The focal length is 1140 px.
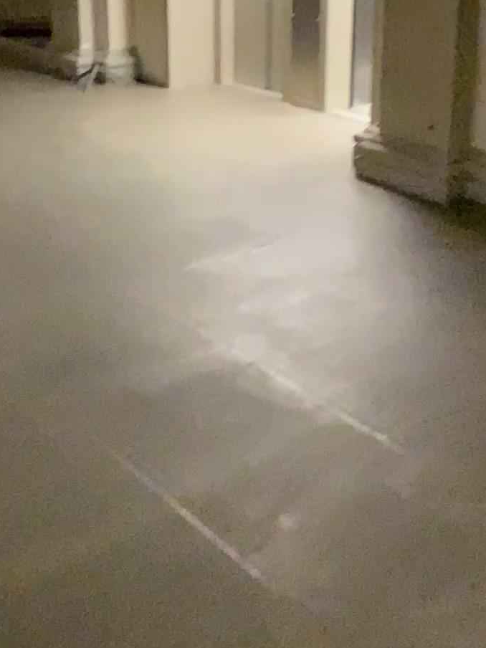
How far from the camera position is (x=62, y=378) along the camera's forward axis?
397 centimetres

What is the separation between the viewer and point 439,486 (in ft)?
11.0

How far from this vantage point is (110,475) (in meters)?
3.37

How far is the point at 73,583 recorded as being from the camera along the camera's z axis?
9.45ft

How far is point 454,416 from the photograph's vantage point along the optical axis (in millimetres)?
3733

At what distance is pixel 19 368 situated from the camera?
4.04 metres

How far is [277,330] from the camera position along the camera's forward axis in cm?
436

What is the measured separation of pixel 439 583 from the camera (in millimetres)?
2918

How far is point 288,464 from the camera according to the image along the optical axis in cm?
344
